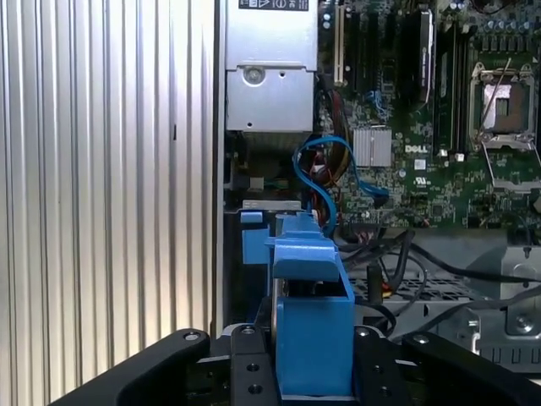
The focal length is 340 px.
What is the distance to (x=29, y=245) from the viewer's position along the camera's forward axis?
40.3cm

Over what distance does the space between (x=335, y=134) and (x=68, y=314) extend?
376 mm

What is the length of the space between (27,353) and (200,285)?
22.8 centimetres

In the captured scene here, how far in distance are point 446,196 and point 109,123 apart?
412 mm

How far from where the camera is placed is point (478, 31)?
1.251ft

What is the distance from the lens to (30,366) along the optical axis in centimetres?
40.4

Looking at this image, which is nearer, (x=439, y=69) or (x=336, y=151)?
(x=336, y=151)

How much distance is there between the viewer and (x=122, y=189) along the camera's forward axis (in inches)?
15.86

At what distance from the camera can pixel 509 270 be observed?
31.4 cm

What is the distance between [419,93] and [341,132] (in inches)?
3.39

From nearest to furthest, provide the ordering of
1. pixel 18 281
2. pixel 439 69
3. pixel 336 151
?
pixel 336 151, pixel 439 69, pixel 18 281

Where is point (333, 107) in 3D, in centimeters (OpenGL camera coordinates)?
(6.1, 9.5, -31.9)

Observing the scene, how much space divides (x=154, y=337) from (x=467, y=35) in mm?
510

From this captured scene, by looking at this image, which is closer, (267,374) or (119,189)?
(267,374)

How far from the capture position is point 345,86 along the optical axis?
15.04 inches

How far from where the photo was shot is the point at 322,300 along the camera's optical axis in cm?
10.7

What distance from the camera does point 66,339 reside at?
1.324 ft

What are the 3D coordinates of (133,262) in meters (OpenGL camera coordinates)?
(-0.165, -0.067, -0.406)

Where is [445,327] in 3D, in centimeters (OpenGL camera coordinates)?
(15.9, -10.9, -30.1)

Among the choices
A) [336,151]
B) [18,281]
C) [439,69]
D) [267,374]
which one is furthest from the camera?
[18,281]

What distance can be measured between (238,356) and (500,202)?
41.1 centimetres

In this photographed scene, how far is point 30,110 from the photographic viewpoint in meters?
0.40

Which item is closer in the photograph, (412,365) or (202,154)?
(412,365)
